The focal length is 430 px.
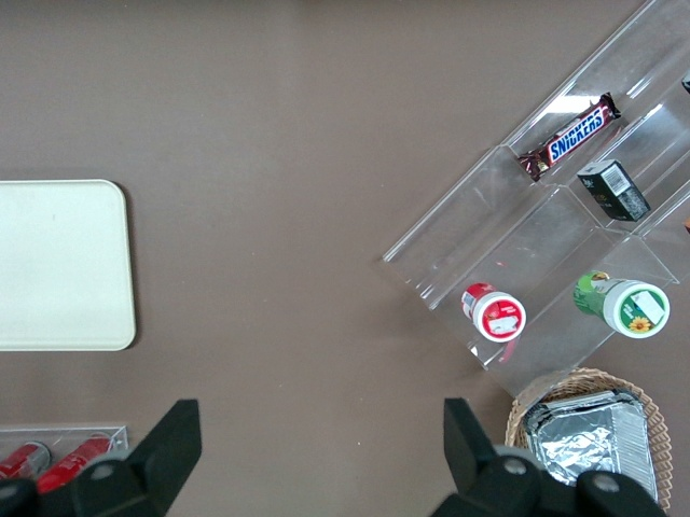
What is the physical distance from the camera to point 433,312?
0.627 m

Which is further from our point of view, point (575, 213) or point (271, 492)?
point (271, 492)

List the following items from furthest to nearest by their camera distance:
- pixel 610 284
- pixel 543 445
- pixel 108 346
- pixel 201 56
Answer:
pixel 108 346 → pixel 201 56 → pixel 543 445 → pixel 610 284

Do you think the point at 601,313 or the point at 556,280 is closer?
the point at 601,313

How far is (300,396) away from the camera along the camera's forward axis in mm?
653

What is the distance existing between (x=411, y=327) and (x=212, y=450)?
0.364m

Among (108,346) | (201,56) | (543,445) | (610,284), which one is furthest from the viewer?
(108,346)

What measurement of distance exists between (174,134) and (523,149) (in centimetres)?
48.5

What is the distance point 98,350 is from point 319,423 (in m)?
0.355

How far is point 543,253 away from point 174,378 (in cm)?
57.9

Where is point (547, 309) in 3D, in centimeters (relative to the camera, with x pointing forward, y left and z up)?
(60.3, -27.4, -7.6)

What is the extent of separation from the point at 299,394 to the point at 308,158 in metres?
0.354

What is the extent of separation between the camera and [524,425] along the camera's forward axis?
574 millimetres

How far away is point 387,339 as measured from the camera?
0.635m

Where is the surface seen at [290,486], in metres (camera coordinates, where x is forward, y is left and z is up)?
(0.674, 0.096, -0.363)

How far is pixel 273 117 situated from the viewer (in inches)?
23.49

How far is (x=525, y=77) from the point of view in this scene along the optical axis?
0.578 m

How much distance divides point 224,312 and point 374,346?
22.9 cm

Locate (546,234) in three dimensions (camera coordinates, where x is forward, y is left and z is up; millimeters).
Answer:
(601, -272, 30)

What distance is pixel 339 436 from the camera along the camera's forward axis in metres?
0.660

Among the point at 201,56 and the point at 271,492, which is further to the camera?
the point at 271,492

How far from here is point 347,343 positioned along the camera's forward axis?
63.8 cm

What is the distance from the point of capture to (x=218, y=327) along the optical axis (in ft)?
2.112
